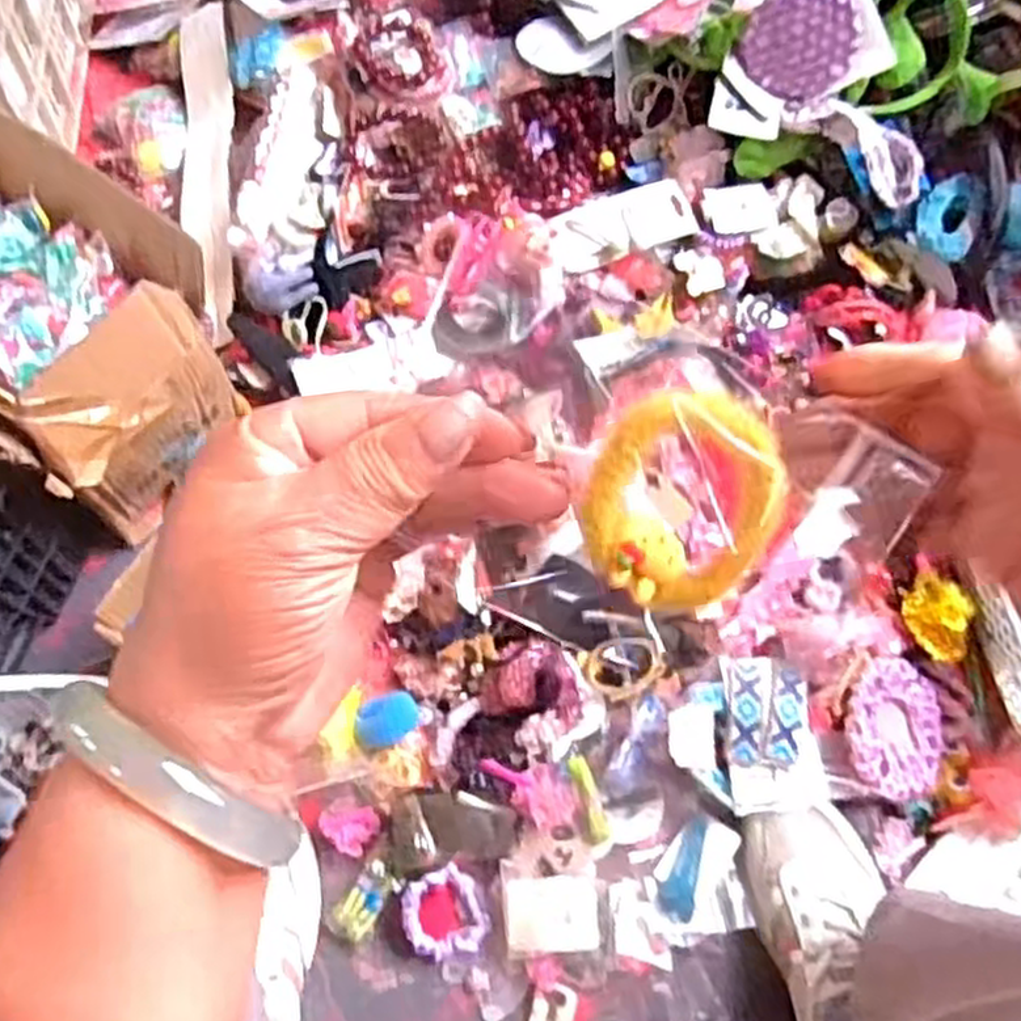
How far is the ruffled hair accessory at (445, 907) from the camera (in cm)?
68.6
